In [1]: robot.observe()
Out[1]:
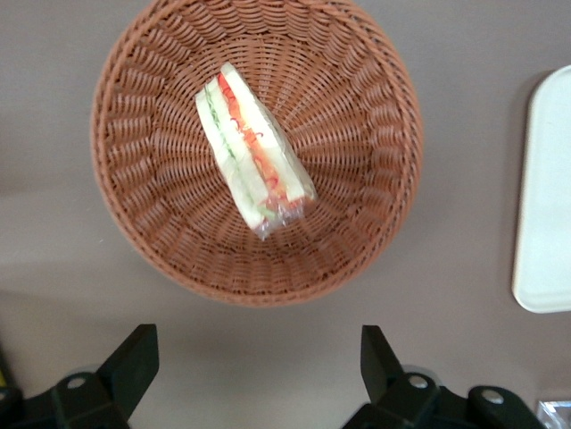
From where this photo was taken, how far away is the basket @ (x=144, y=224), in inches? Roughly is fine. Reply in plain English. Around 13 in.
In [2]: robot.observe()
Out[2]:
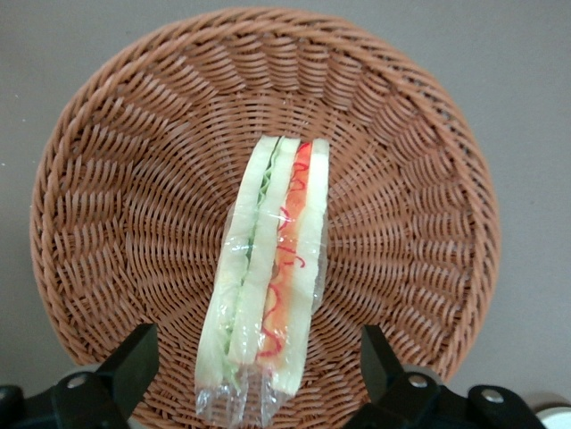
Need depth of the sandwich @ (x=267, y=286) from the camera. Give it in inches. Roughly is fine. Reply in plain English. The camera is 7 in from the sandwich @ (x=267, y=286).
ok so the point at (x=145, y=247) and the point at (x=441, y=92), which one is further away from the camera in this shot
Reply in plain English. The point at (x=145, y=247) is deeper.
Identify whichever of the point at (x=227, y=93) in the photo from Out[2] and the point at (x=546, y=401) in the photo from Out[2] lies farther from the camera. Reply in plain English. The more distant is the point at (x=546, y=401) in the photo from Out[2].
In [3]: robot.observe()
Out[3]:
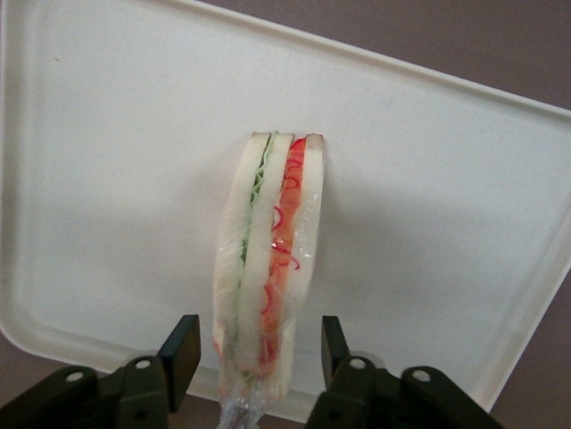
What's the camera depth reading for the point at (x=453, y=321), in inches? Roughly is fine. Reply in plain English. I'd say 10 in.
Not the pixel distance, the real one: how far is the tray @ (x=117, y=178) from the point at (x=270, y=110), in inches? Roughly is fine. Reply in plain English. The distance is about 4 in.
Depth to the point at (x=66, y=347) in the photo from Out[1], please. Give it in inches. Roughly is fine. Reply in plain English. I'd say 17 in.
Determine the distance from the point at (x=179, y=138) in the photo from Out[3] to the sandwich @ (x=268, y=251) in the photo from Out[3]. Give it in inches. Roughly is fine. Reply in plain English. Roughly 4 in.
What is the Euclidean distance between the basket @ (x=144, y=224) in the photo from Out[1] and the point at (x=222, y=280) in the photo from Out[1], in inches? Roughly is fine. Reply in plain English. Somewhere around 4 in.
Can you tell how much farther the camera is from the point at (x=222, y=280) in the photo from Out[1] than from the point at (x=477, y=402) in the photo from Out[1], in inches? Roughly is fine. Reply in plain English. It's 11 in deeper.
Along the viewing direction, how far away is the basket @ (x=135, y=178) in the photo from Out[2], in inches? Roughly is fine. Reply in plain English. 10 in, roughly.
